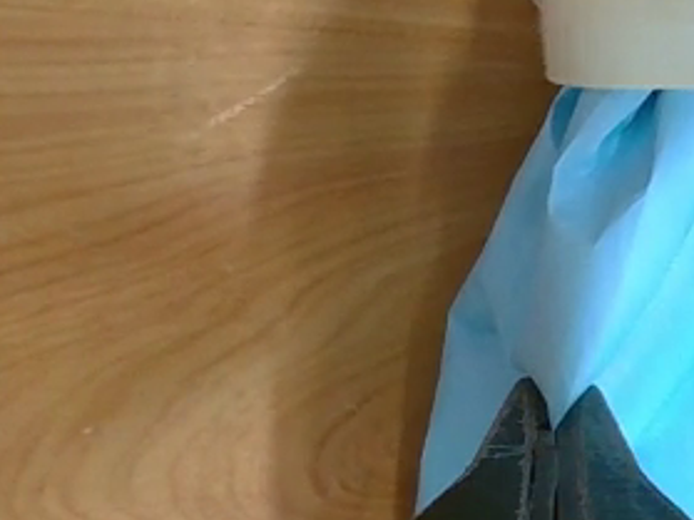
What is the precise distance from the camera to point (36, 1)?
0.135 m

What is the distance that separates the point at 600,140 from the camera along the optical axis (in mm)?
126

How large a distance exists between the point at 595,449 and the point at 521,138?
6.8 centimetres

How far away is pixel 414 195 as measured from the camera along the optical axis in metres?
0.164

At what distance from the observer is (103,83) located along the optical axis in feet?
0.463

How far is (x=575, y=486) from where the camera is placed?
3.98 inches

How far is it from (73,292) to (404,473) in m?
0.062

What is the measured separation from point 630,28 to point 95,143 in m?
0.068

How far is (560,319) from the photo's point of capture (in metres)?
0.123

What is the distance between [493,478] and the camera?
0.342 feet

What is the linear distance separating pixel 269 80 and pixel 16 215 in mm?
36

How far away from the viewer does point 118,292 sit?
0.149 m

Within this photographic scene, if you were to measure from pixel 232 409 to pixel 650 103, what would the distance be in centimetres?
7.5

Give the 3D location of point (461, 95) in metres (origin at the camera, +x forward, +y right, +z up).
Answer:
(0.162, 0.018, 0.025)

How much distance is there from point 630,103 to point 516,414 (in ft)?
0.128

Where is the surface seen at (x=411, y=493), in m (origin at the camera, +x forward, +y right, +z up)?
(0.179, 0.011, -0.039)

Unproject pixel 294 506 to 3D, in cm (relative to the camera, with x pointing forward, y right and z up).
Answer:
(17.0, -0.7, -3.8)

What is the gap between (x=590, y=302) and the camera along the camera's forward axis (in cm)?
12.2
